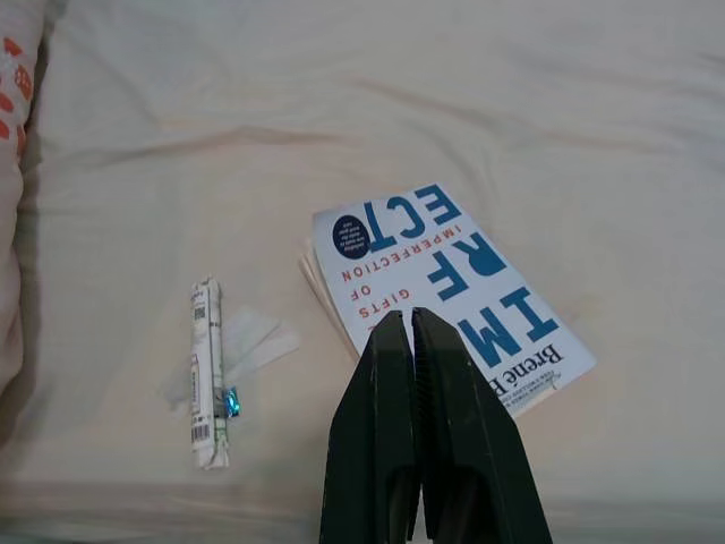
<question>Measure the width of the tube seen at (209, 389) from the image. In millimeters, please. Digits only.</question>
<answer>23</answer>
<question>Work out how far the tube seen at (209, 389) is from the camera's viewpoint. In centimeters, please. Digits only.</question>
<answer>34.5</answer>
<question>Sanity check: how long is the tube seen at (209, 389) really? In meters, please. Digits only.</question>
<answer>0.149</answer>
